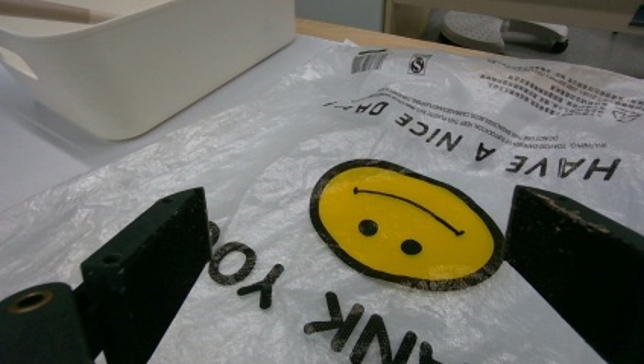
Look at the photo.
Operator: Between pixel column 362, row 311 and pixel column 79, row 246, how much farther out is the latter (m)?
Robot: 0.040
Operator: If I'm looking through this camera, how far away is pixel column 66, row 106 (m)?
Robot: 0.270
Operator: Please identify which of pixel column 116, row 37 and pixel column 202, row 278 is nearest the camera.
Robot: pixel column 202, row 278
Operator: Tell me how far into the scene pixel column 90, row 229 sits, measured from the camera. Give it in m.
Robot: 0.215
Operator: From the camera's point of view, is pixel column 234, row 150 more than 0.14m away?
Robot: Yes.
